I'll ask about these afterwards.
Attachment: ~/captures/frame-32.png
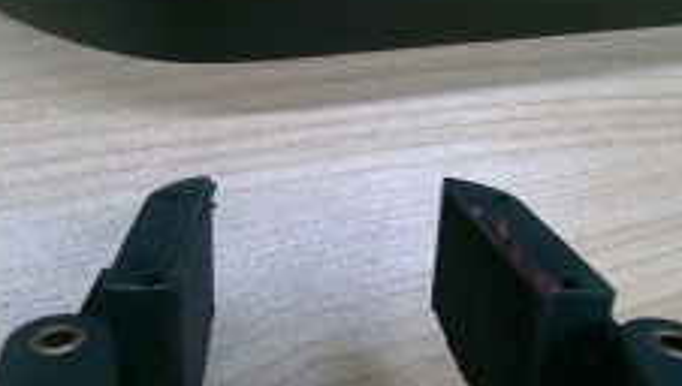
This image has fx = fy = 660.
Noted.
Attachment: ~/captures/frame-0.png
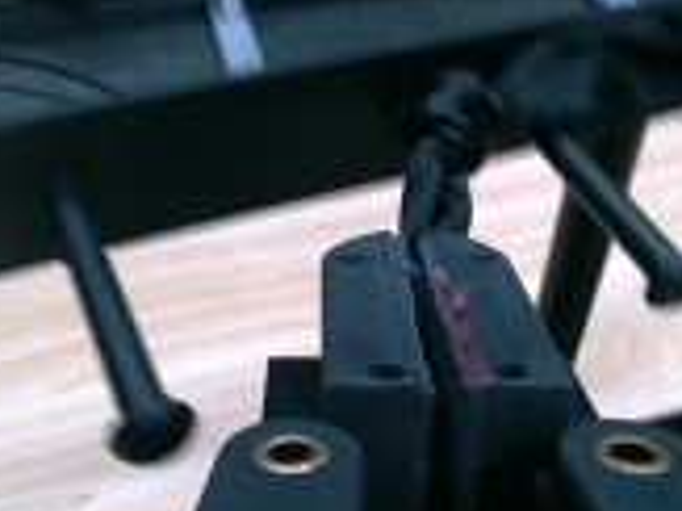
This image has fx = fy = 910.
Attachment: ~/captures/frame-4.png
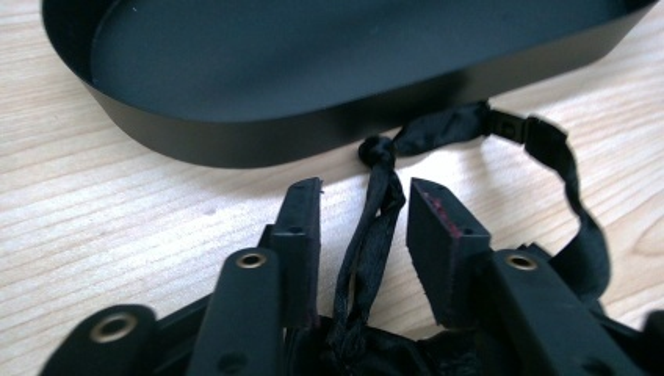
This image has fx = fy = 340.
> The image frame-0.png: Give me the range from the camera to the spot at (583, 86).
Roughly 13.7 cm
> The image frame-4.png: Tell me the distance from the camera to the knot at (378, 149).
Roughly 12.4 cm
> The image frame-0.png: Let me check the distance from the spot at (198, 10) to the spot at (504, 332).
Roughly 176.1 cm
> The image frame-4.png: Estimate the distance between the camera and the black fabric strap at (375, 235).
Roughly 10.7 cm
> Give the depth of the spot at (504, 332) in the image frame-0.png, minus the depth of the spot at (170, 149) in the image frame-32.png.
-4.2 cm
